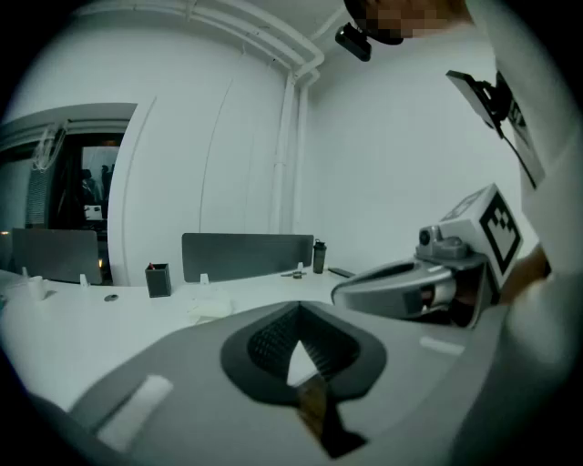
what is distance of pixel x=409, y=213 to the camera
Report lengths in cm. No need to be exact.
66 cm

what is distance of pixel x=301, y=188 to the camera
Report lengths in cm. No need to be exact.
114 cm

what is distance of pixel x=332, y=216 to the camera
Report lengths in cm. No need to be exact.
104 cm

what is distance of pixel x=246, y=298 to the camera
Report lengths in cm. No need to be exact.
50 cm

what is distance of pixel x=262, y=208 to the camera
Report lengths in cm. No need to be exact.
102 cm

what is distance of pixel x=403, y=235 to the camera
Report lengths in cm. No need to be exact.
68 cm

